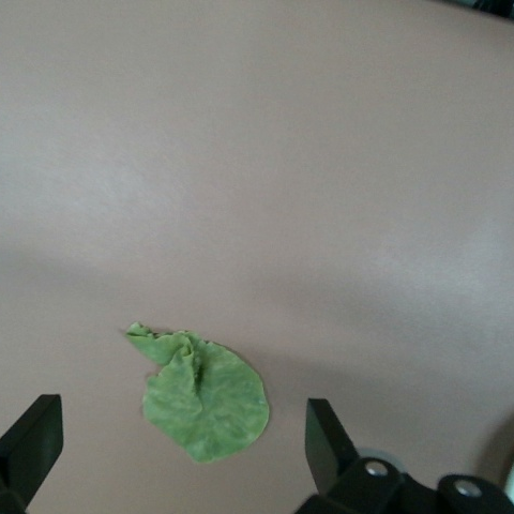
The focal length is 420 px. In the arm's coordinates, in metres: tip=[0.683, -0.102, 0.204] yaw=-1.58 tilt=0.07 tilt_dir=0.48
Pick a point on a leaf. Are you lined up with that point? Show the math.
Leaf: pixel (206, 394)
Where the gripper would land: (208, 324)
Gap right in the image: about -0.003 m
Gap up in the image: about -0.063 m
Image right, in the arm's axes = (cos(yaw), sin(yaw)) = (cos(-1.58), sin(-1.58)) = (-0.009, -1.000)
Image up, in the arm's axes = (-sin(yaw), cos(yaw)) = (1.000, -0.009)
Move = gap right * image right + gap up * image up = -0.003 * (-0.009, -1.000) + (-0.063) * (1.000, -0.009) = (-0.063, 0.004) m
New position = tip + move = (0.683, -0.102) + (-0.063, 0.004) = (0.620, -0.098) m
Length of the move = sqrt((-0.063)^2 + 0.004^2) = 0.063 m
Lined up (within 0.02 m)? 0.063 >= 0.02, so no
